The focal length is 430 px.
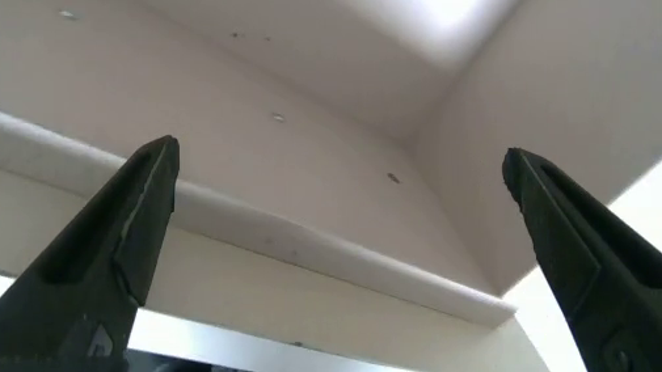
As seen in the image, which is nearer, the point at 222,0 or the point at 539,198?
the point at 539,198

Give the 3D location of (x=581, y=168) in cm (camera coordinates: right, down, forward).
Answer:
(10.3, -0.7, 17.9)

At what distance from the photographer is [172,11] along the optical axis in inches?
8.52

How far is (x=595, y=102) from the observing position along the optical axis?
183 mm

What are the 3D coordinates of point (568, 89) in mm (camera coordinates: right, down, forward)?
(107, -44, 196)

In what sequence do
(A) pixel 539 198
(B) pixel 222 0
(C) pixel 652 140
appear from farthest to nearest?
(B) pixel 222 0
(C) pixel 652 140
(A) pixel 539 198

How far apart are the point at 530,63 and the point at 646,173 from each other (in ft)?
0.278

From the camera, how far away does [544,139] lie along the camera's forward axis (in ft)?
0.651

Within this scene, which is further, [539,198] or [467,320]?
[467,320]

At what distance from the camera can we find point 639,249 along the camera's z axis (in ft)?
0.282

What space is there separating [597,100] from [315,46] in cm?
14.2

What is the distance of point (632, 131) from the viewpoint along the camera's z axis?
16.7 cm

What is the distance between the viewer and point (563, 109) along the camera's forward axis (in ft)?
0.641

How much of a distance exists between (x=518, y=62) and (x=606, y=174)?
3.24 inches

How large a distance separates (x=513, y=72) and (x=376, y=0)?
0.083m

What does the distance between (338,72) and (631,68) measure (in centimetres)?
14.2

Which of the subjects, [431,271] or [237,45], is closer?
[431,271]

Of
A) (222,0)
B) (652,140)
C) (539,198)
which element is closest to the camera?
(539,198)

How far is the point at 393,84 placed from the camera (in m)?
0.263

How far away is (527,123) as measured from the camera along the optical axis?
0.685 ft

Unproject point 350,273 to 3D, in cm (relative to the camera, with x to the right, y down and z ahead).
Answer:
(0.7, 3.2, 16.1)

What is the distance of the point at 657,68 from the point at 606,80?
0.061ft

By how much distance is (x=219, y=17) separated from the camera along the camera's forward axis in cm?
22.3
